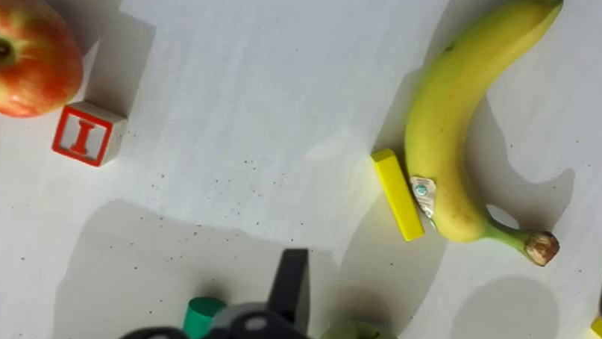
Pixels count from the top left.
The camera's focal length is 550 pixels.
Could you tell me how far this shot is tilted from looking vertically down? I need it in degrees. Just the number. 11
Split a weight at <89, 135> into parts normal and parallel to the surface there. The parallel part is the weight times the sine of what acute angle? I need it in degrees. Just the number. 1
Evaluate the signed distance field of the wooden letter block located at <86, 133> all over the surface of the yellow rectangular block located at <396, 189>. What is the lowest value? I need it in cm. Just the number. 16.1
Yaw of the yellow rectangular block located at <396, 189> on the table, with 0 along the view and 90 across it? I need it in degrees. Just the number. 20
